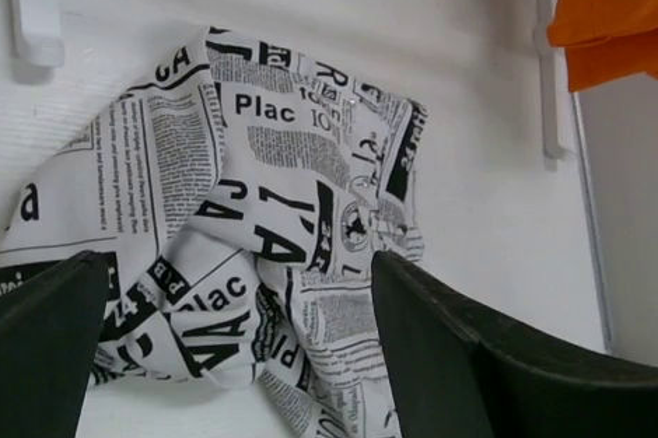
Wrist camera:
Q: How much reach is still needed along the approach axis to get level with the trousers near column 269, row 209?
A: About 173 millimetres, forward only.
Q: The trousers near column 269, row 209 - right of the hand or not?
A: Yes.
